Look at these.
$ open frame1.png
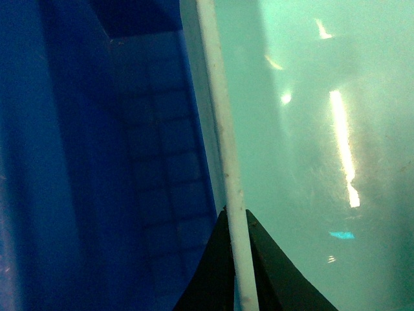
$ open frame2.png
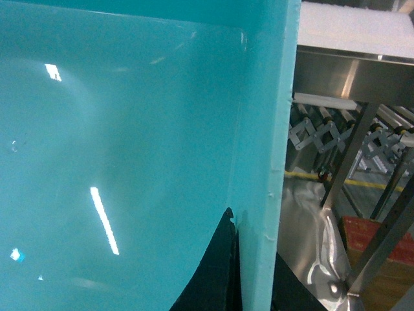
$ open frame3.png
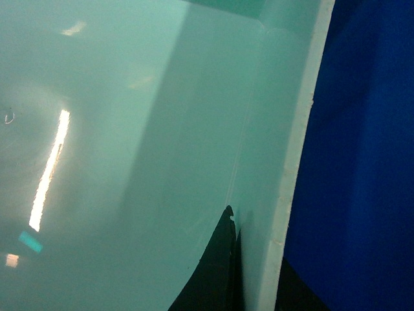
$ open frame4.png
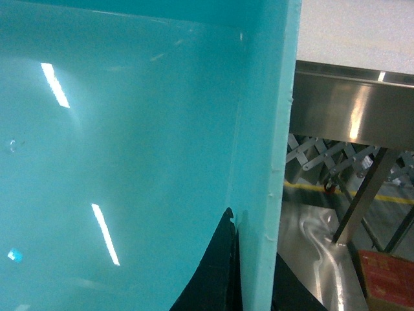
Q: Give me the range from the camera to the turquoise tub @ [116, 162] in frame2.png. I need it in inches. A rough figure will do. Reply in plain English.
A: It's about 7 inches away.
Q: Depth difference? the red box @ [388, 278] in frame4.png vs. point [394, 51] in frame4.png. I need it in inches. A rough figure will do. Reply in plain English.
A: 25 inches, approximately.
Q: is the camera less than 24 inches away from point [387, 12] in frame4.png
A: yes
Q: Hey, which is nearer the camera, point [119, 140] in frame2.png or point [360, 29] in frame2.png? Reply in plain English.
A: That's point [119, 140] in frame2.png.
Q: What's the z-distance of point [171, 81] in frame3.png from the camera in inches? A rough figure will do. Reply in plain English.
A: Point [171, 81] in frame3.png sits about 6 inches away.
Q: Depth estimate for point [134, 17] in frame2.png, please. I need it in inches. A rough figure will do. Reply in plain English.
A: Roughly 7 inches from the viewpoint.
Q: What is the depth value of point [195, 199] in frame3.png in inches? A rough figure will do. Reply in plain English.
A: 6 inches or so.
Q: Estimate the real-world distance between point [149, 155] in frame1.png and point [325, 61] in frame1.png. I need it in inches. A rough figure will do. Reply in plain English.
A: About 6 inches, straight-line.
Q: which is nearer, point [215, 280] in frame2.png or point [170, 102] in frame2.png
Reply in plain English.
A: Should be point [215, 280] in frame2.png.
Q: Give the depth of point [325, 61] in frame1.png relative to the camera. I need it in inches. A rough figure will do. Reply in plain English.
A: Estimated at 7 inches.
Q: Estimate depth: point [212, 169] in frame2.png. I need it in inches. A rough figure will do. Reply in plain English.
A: I'd say 6 inches.
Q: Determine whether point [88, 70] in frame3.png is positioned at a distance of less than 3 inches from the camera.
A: no
